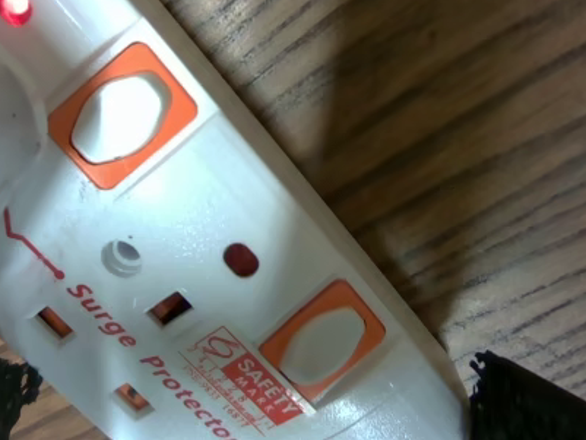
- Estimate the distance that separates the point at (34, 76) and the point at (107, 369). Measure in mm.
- 57 millimetres
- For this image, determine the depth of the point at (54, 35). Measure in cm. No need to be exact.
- 7 centimetres
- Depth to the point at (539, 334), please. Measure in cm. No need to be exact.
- 12 centimetres
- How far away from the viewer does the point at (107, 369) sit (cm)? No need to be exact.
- 9 centimetres
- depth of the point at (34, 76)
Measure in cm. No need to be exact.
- 7 centimetres
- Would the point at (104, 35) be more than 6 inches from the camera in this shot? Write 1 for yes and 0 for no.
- 0
